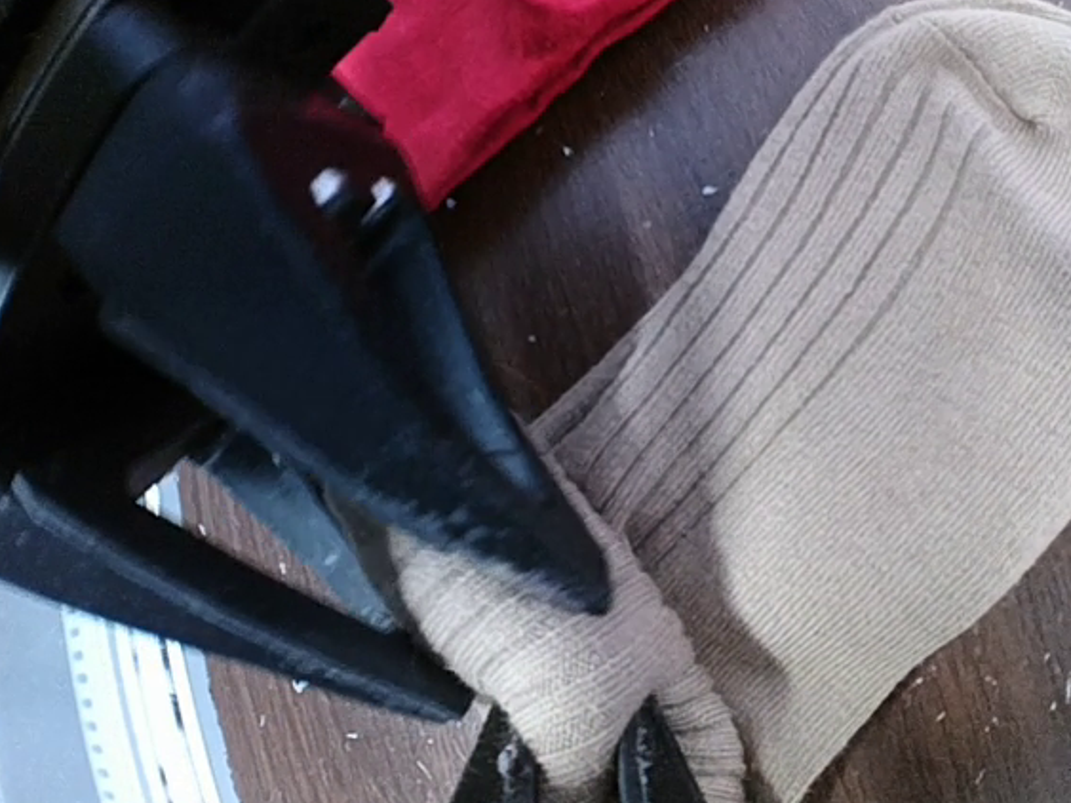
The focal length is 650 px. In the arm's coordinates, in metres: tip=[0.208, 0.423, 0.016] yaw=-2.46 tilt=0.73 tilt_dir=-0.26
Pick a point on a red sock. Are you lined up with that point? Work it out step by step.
Red sock: pixel (508, 16)
Where the gripper would land, going straight down: (621, 697)
Offset right in the picture ≈ -0.016 m
Offset up in the picture ≈ 0.138 m
Picture right, in the arm's axes = (cos(yaw), sin(yaw)) = (cos(-2.46), sin(-2.46)) = (-0.777, -0.630)
Picture up, in the arm's axes = (-sin(yaw), cos(yaw)) = (0.630, -0.777)
Move = offset right × picture right + offset up × picture up = -0.016 × (-0.777, -0.630) + 0.138 × (0.630, -0.777) = (0.099, -0.097) m
Target = tip + move = (0.208, 0.423) + (0.099, -0.097) = (0.307, 0.326) m
Length of the move = √(0.099² + (-0.097)²) = 0.139 m
Lined up (within 0.02 m)? 0.139 ≥ 0.02, so no
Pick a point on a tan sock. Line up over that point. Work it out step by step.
Tan sock: pixel (906, 354)
Where the gripper would land, going straight down: (621, 697)
Offset right in the picture ≈ 0.050 m
Offset up in the picture ≈ 0.056 m
Picture right, in the arm's axes = (cos(yaw), sin(yaw)) = (cos(-2.46), sin(-2.46)) = (-0.777, -0.630)
Picture up, in the arm's axes = (-sin(yaw), cos(yaw)) = (0.630, -0.777)
Move = offset right × picture right + offset up × picture up = 0.050 × (-0.777, -0.630) + 0.056 × (0.630, -0.777) = (-0.004, -0.075) m
Target = tip + move = (0.208, 0.423) + (-0.004, -0.075) = (0.204, 0.348) m
Length of the move = √((-0.004)² + (-0.075)²) = 0.075 m
Lined up to begin with (within 0.02 m)? 0.075 ≥ 0.02, so no
